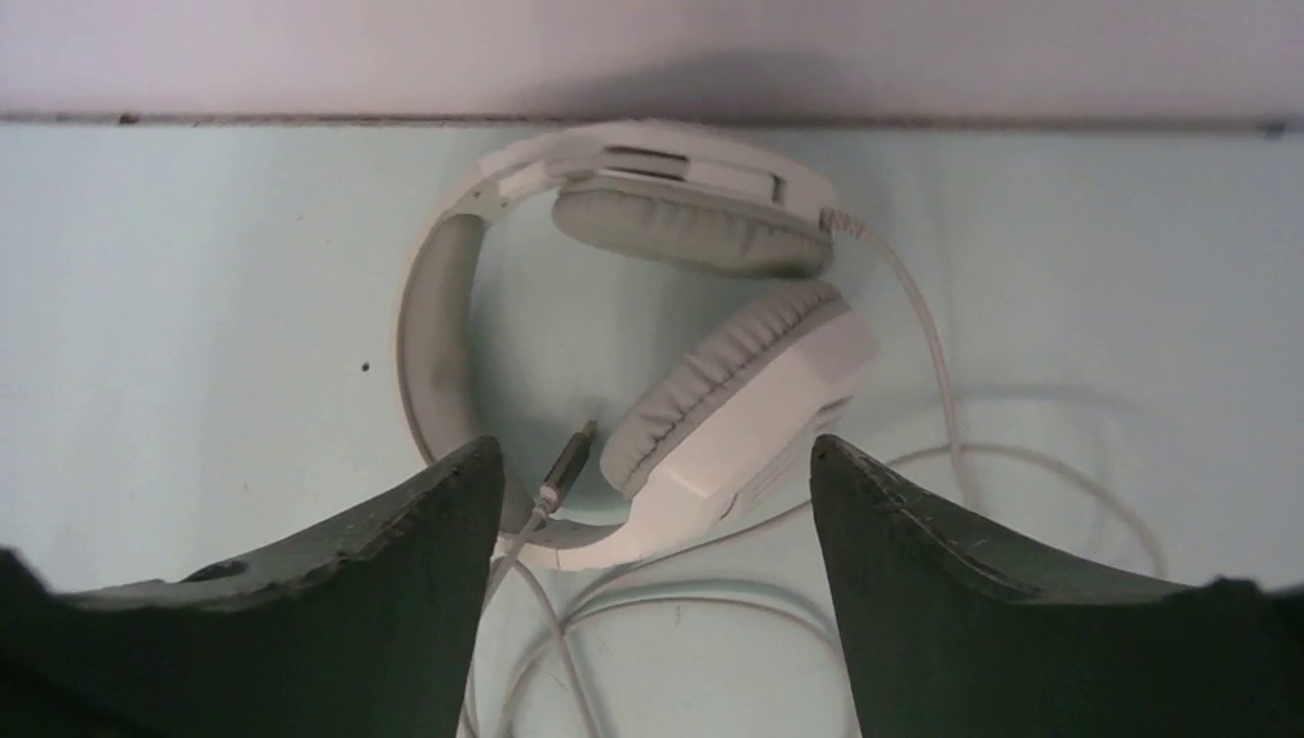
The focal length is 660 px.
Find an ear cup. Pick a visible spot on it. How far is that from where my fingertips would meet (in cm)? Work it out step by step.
Where the fingertips would meet: at (654, 449), depth ≈ 14.9 cm
Ear cup: at (645, 219), depth ≈ 24.3 cm
Ahead = object depth - fingertip depth = 24.3 - 14.9 = 9.4 cm
Right of the fingertips ≈ -0.4 cm
Down from the fingertips ≈ -7.3 cm
Total distance = √(ahead² + right² + down²) = √(9.4² + (-0.4)² + (-7.3)²) = 11.9 cm
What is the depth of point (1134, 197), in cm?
29.1
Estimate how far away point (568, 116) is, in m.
0.348
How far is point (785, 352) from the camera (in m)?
0.213
